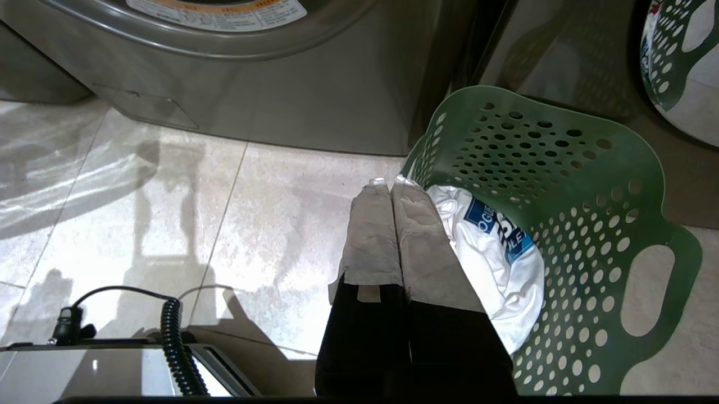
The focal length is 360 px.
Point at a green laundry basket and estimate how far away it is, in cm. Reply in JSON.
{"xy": [590, 224], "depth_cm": 52.5}
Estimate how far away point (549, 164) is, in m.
0.54
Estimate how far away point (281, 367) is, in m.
0.66
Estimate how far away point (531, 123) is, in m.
0.47
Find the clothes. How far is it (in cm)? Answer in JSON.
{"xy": [500, 253], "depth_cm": 56.4}
